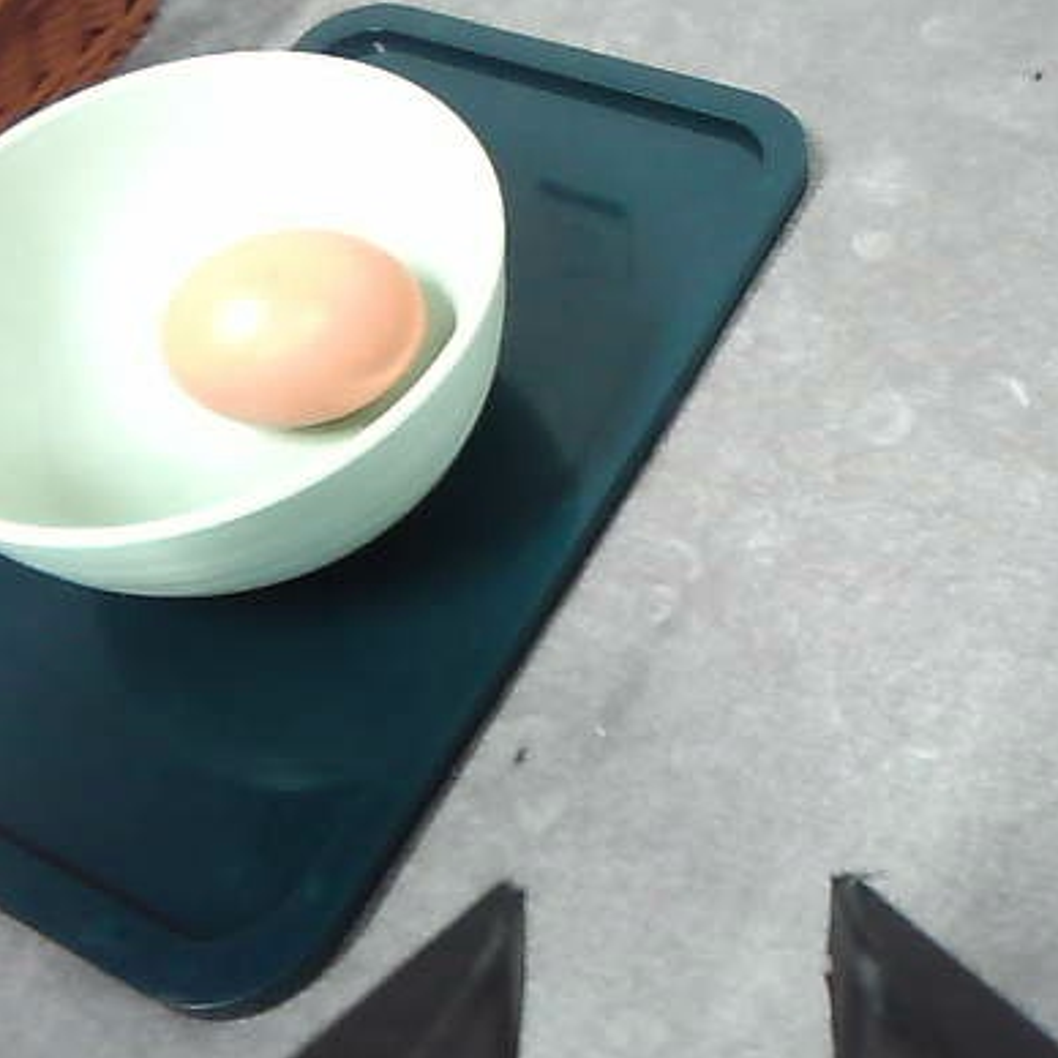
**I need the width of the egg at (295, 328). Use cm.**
5.5 cm

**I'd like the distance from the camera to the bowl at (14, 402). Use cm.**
26.7 cm

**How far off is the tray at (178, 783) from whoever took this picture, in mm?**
256 mm

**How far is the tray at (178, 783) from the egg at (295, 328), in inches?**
3.8 in

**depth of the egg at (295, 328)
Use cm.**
25.9 cm

